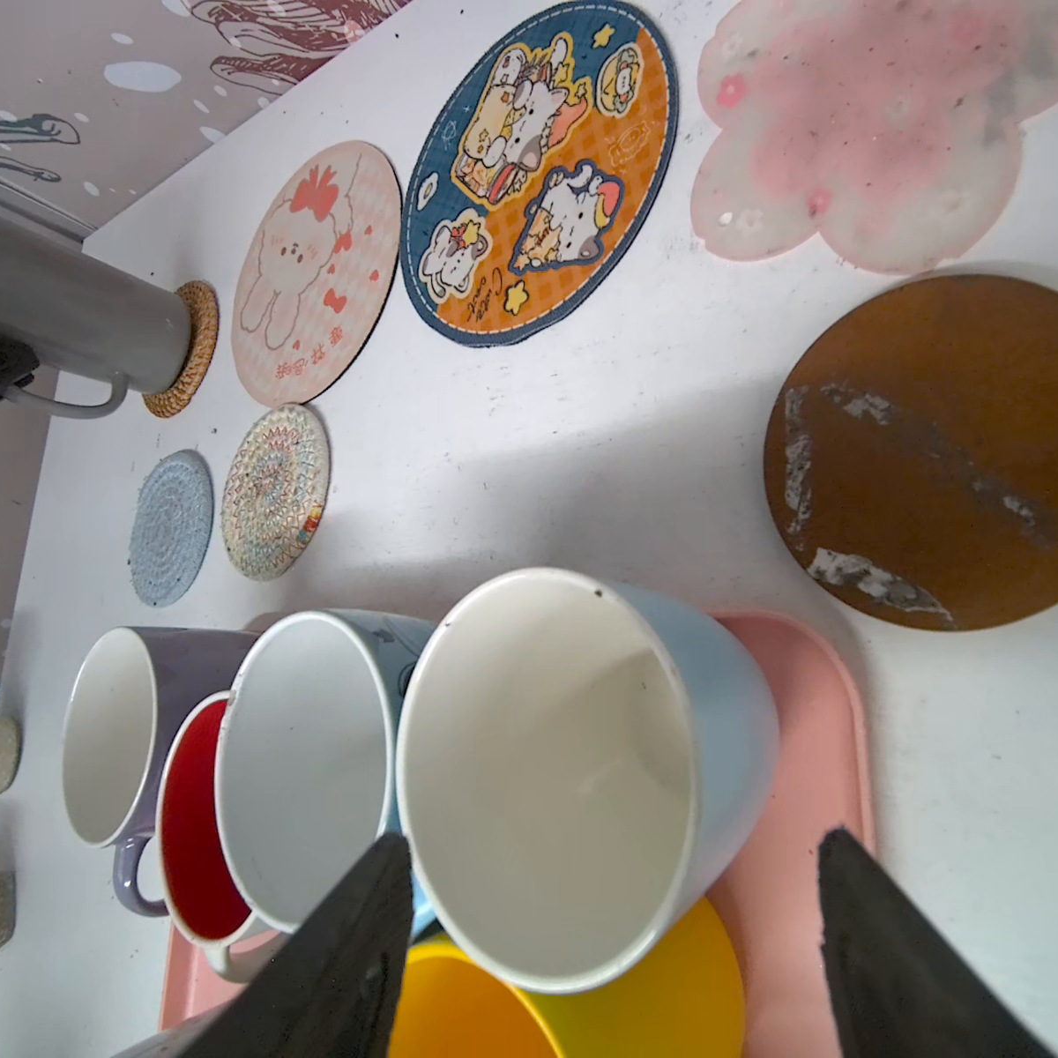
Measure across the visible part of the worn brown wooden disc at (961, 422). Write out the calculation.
Actual span: about 10.8 cm
Opposite edges: (961, 275), (961, 630)
Apparent span = 630 - 275 = 355 px
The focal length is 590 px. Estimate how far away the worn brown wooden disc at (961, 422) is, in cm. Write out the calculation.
Distance from the camera = focal length * actual span / apparent span = 590 * 10.8 / 355 = 17.9 cm
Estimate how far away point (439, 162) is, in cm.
35.4
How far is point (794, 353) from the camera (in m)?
0.230
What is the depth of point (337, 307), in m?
0.383
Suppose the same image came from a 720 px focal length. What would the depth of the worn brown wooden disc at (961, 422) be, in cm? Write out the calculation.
Distance from the camera = focal length * actual span / apparent span = 720 * 10.8 / 355 = 21.9 cm
